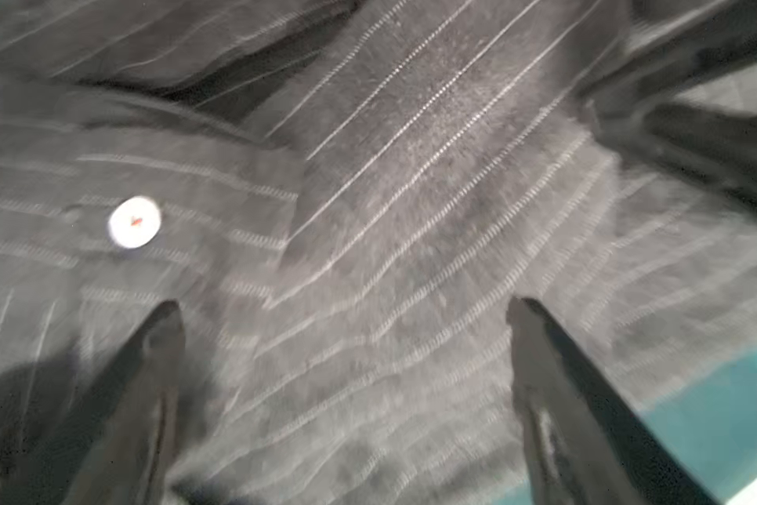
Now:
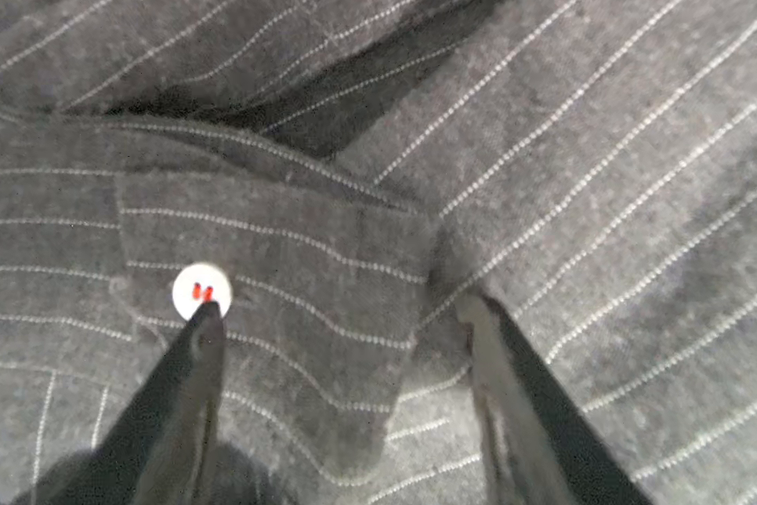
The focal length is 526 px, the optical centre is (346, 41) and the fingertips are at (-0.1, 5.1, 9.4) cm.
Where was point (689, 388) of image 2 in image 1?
[473, 276]
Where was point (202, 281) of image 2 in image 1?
[137, 214]
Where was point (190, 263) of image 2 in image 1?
[128, 197]
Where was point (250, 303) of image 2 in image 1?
[173, 228]
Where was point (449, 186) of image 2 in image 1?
[316, 136]
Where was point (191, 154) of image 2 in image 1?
[135, 115]
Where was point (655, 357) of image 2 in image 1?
[453, 258]
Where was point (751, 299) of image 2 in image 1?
[508, 213]
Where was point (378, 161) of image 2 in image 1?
[269, 122]
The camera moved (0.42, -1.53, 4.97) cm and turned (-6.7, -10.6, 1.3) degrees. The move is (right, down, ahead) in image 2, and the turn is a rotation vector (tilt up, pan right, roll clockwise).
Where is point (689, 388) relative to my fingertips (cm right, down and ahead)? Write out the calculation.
Same point in image 1: (473, 276)
Lens distortion: small
Without the rotation = (473, 276) rotated by (6.7, 10.6, -1.3) degrees = (579, 214)
Parallax in y = 214 − 388 = -174 px
Pixels from centre = 214 − 41 = 173 px
Depth = (focal length × move down − pixels from centre × move ahead) ÷ parallax = (526 × (-1.53) − 173 × 4.97) ÷ (-174) = (-804.78 − 859.81) ÷ (-174) = -1664.59 ÷ (-174) = 9.6 cm
Right of the camera ≈ 6.2 cm
Down from the camera ≈ 5.9 cm
From the fingertips = (right, down, depth) − fingertips = (6.2, 5.9, 9.6) − (-0.1, 5.1, 9.4) = (6.3, 0.8, 0.2) cm
Is that point where the fingertips would close? no
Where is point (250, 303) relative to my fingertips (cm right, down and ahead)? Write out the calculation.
Same point in image 1: (173, 228)
Lens distortion: small
Without the rotation = (173, 228) rotated by (6.7, 10.6, -1.3) degrees = (283, 158)
Parallax in y = 158 − 303 = -145 px
Pixels from centre = 158 − 41 = 117 px
Depth = (focal length × move down − pixels from centre × move ahead) ÷ parallax = (526 × (-1.53) − 117 × 4.97) ÷ (-145) = (-804.78 − 581.49) ÷ (-145) = -1386.27 ÷ (-145) = 9.6 cm
Right of the camera ≈ -1.8 cm
Down from the camera ≈ 4.5 cm
From the fingertips = (right, down, depth) − fingertips = (-1.8, 4.5, 9.6) − (-0.1, 5.1, 9.4) = (-1.7, -0.6, 0.2) cm
Is that point where the fingertips would close? yes
